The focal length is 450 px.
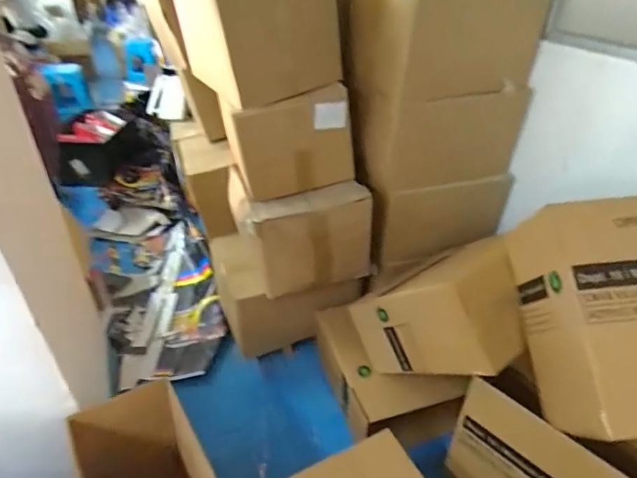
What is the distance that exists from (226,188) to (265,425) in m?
0.876

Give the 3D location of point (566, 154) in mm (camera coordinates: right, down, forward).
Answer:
(793, -271, 1441)

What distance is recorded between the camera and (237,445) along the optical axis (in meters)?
1.522

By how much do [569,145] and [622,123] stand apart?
161 millimetres

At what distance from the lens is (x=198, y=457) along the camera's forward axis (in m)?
0.926

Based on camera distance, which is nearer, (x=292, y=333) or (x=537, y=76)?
(x=537, y=76)

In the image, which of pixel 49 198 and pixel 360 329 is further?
pixel 49 198

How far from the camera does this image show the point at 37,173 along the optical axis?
1652mm

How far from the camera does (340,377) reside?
1.532m

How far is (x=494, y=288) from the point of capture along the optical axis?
1124 mm

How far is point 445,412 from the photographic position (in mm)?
1388

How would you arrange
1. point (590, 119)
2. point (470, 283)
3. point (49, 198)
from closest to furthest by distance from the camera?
point (470, 283)
point (590, 119)
point (49, 198)

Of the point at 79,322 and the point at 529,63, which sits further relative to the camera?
the point at 79,322

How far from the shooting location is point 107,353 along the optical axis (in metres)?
1.852

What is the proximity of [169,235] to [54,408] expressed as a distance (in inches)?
56.42

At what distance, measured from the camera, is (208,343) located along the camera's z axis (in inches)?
69.16

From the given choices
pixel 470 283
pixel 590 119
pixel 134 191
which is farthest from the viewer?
pixel 134 191

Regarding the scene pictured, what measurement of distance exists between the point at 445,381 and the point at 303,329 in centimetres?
55.8

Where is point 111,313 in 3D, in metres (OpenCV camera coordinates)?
(-0.926, 0.334, 1.985)

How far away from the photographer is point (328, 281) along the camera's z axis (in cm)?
155.6

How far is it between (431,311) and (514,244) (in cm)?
27.8

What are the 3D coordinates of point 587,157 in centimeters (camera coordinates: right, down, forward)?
(83.2, -25.0, 139.1)

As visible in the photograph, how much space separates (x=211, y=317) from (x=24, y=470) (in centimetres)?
89.5
